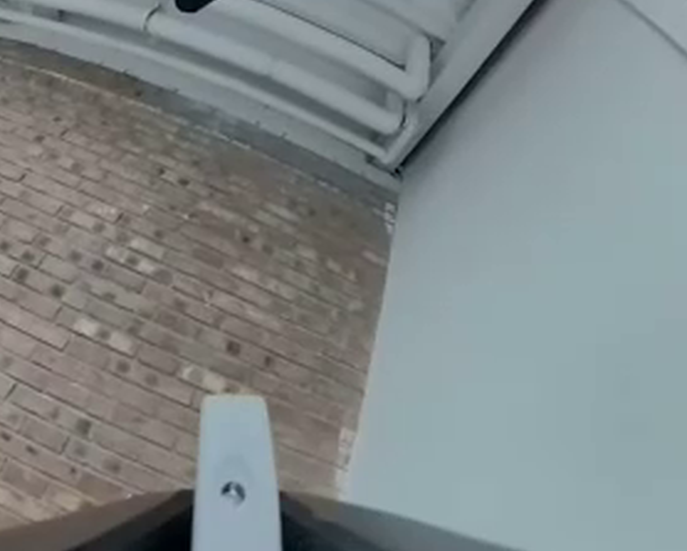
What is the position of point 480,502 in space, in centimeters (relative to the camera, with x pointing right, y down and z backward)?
(25.6, 37.7, -59.0)

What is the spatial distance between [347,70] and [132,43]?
83.6cm

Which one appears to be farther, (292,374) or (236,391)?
(292,374)

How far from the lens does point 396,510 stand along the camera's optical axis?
0.742 meters

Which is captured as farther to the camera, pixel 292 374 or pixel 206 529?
pixel 292 374

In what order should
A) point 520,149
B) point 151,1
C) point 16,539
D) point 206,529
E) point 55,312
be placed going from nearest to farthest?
point 16,539, point 206,529, point 55,312, point 520,149, point 151,1

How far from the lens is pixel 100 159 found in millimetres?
1063

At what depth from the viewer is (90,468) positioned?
665 mm

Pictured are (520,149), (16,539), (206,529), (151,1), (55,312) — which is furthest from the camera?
(151,1)

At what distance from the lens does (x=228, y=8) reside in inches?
42.91

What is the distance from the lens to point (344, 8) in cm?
139.0

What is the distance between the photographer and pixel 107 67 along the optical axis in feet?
4.238

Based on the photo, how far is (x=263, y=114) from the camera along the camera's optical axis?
4.907 ft

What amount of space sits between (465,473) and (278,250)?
2.797ft

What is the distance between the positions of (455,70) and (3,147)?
1636mm

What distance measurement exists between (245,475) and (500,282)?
0.854 meters

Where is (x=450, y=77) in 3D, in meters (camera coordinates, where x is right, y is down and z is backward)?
(0.428, -0.733, -1.383)

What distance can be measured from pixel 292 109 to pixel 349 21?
0.471 m

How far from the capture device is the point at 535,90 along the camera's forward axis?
1.031 meters

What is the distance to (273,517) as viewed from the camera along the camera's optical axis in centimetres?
7.7

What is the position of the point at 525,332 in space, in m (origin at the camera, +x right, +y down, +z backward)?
(0.350, 0.101, -0.719)

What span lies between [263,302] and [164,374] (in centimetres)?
37.2
